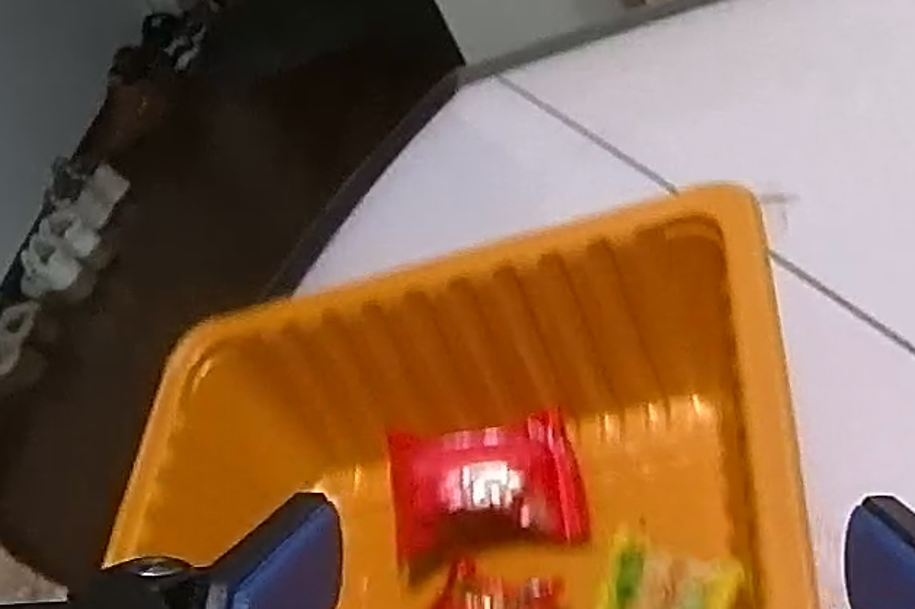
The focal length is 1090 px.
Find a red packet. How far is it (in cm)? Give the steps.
Location: (479, 484)
Opposite edges: (395, 501), (581, 475)
Span in the image = √((581 − 395)² + (501 − 475)²) = 188 px
Real span ≈ 6.1 cm
Distance = focal length × real span ÷ span in the image = 1090 × 6.1 ÷ 188 = 35.4 cm
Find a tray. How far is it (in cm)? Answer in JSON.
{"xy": [640, 321], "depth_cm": 35.7}
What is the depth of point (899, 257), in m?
0.39
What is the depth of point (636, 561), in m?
0.31
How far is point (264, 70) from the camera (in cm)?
265.6
